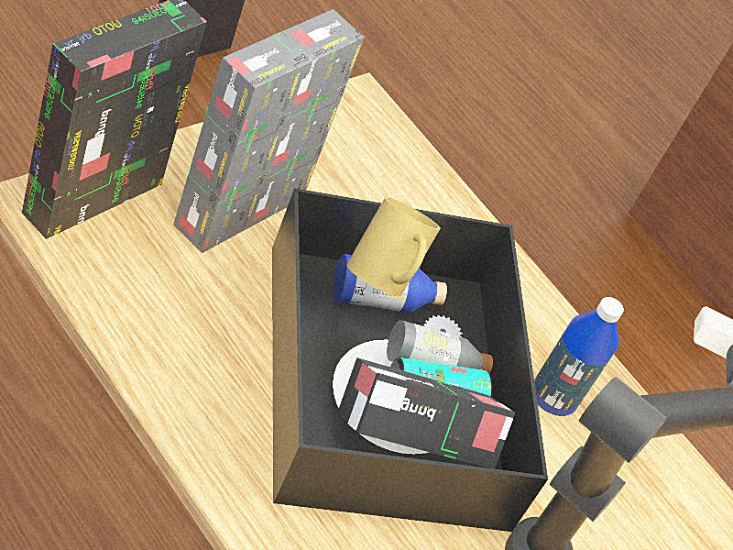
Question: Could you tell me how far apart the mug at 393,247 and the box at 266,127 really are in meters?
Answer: 0.2m

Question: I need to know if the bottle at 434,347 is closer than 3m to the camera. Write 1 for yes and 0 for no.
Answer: 1

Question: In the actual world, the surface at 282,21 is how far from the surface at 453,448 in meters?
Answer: 2.2m

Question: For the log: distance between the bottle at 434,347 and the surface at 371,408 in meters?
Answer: 0.2m

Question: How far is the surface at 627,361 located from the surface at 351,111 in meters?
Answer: 1.3m

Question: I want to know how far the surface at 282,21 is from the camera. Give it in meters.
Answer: 3.8m

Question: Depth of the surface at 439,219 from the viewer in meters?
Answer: 2.0m

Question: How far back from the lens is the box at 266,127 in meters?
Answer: 1.9m

